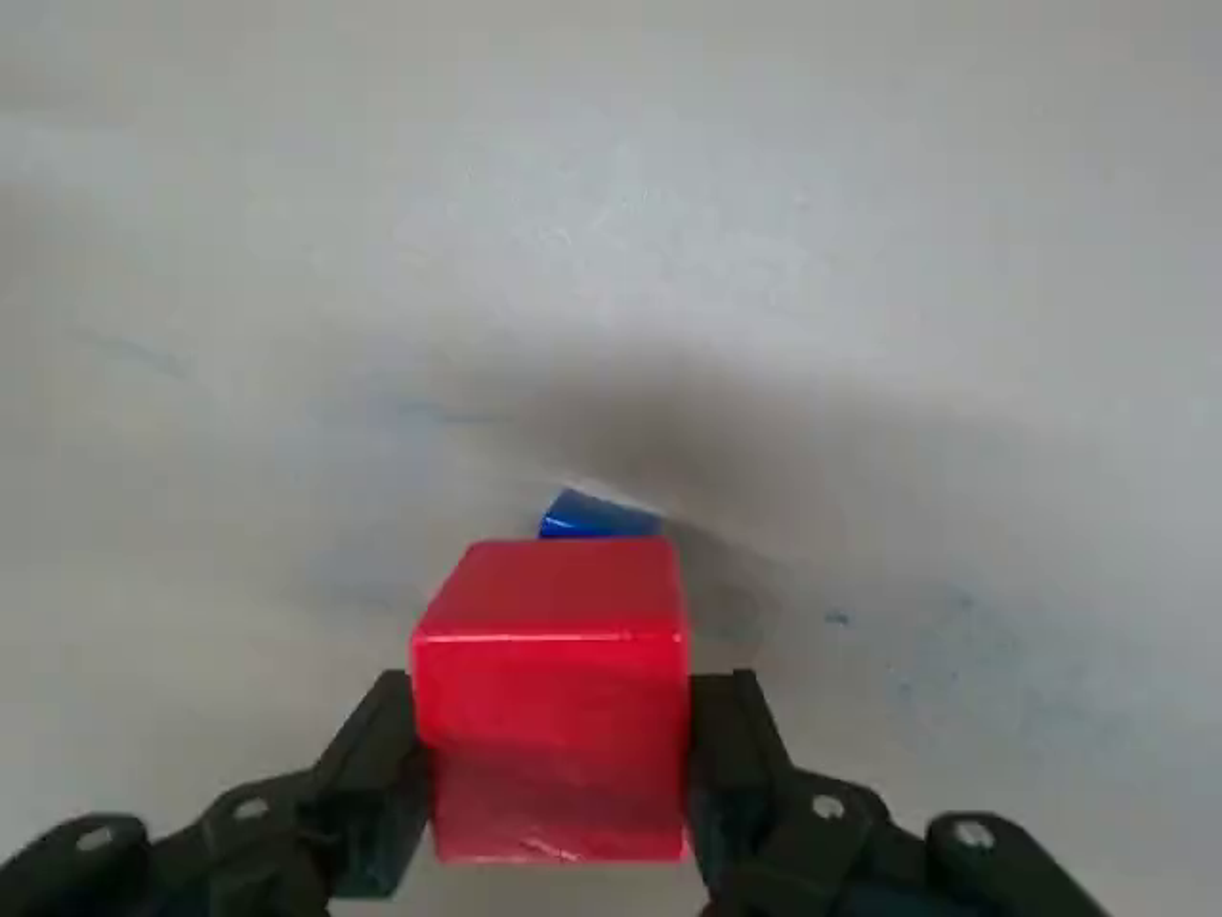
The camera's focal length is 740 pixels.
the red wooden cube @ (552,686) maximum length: 2.4 inches
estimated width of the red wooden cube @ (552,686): 1.7 inches
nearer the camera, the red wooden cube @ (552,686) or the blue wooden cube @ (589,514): the red wooden cube
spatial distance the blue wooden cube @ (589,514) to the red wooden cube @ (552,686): 3.9 inches
